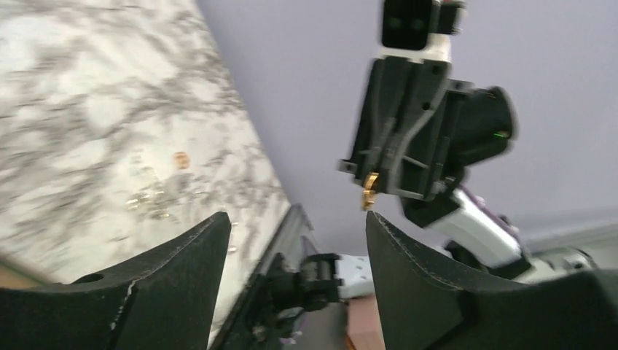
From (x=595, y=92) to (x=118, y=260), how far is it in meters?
0.884

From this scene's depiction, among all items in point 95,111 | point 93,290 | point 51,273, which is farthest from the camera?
point 95,111

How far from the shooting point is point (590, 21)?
59.1 cm

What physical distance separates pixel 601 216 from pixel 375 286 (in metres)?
0.888

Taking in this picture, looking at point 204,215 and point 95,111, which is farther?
point 204,215

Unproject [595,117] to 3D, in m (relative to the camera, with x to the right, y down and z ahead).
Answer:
(0.593, -0.129, 0.654)

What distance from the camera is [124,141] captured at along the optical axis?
403 millimetres

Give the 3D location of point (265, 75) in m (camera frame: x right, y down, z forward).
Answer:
(-0.112, -0.248, 0.760)

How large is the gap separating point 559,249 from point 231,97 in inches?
33.43

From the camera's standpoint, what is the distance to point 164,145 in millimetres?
468

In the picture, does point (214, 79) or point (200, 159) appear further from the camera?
point (214, 79)

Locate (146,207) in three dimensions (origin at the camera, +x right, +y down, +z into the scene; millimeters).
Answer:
(-213, 37, 404)

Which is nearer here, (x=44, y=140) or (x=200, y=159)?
(x=44, y=140)

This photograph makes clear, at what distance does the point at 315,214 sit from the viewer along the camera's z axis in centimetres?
88.4

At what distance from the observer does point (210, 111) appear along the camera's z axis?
0.619m

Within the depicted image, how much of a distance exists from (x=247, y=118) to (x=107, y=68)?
366 millimetres

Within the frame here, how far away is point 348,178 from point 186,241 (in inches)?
29.01

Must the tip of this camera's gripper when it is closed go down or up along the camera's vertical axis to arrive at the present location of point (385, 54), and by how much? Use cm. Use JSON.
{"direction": "up", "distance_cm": 12.3}

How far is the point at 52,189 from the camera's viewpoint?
12.03 inches

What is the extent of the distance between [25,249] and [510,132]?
1.437 feet

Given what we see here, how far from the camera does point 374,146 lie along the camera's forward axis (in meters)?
0.190

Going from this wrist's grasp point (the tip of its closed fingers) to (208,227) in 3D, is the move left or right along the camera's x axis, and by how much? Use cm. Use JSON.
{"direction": "left", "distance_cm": 3.2}

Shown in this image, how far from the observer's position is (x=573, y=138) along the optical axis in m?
0.677

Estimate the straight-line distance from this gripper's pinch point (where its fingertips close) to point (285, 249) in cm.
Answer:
59.2

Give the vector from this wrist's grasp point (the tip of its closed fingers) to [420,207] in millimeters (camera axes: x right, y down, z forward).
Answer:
(126, 13, 198)

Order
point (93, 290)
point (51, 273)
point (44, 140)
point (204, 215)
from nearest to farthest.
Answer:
point (93, 290)
point (51, 273)
point (44, 140)
point (204, 215)

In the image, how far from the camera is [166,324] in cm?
8.2
